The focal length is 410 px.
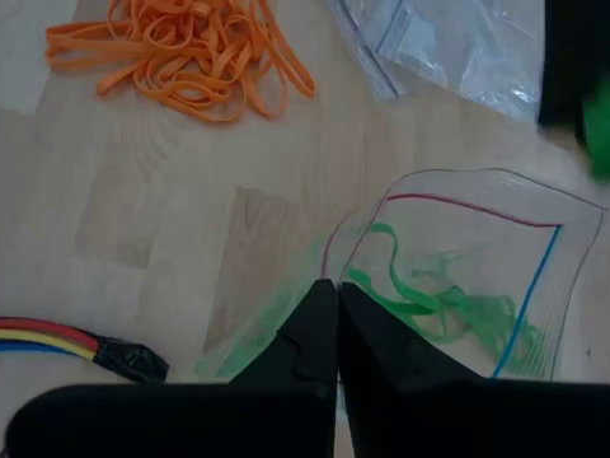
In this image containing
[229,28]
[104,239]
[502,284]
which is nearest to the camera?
[104,239]

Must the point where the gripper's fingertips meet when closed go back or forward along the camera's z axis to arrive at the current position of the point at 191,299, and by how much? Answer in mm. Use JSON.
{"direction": "forward", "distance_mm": 138}

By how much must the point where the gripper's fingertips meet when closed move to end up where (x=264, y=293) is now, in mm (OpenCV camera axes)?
(-33, 22, 154)

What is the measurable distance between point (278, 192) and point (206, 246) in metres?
0.062

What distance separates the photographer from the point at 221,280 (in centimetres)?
25.6

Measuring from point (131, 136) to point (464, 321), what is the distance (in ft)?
0.869

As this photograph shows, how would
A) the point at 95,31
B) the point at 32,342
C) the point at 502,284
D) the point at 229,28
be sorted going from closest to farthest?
the point at 32,342 → the point at 95,31 → the point at 229,28 → the point at 502,284

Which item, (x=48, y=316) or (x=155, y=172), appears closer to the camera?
(x=48, y=316)

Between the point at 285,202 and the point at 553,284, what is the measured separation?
0.239 metres

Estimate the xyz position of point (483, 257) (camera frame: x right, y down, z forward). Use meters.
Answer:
(0.140, 0.022, 0.328)

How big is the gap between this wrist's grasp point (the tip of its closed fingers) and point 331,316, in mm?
28

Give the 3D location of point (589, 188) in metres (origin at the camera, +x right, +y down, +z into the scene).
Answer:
(0.266, -0.038, 0.393)

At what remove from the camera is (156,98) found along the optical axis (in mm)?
266

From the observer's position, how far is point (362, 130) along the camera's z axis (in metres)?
0.319

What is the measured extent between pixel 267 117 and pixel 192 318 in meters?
0.147

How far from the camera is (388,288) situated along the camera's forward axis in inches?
11.53

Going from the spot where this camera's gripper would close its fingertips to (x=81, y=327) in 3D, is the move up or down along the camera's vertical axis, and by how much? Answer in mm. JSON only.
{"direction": "down", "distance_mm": 35}

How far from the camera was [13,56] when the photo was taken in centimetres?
24.4

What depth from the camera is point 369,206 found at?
0.305m

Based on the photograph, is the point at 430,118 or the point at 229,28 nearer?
the point at 229,28

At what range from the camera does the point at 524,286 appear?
0.336m

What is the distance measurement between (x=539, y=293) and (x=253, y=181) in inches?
9.78

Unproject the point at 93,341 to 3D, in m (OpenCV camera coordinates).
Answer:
(-0.110, 0.059, 0.211)

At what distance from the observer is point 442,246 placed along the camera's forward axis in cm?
31.8

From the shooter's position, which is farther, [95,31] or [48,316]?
[95,31]

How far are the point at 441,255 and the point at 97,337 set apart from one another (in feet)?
0.782

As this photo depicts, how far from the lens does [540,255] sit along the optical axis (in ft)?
1.151
